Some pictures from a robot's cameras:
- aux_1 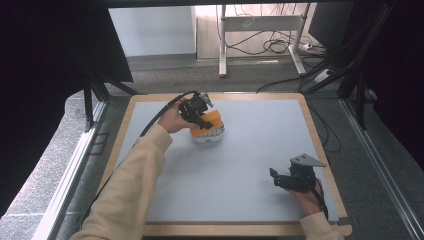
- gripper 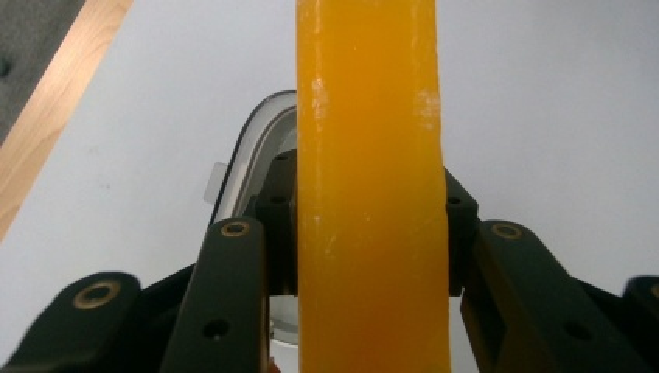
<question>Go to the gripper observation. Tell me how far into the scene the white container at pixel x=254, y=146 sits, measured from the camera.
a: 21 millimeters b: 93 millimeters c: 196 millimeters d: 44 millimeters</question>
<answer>c</answer>
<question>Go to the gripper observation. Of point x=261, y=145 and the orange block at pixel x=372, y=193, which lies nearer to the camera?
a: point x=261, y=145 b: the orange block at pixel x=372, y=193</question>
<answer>b</answer>
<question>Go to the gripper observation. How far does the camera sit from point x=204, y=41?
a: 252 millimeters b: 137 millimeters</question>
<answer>a</answer>
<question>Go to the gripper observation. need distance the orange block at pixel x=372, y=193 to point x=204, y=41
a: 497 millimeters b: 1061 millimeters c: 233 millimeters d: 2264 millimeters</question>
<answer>c</answer>
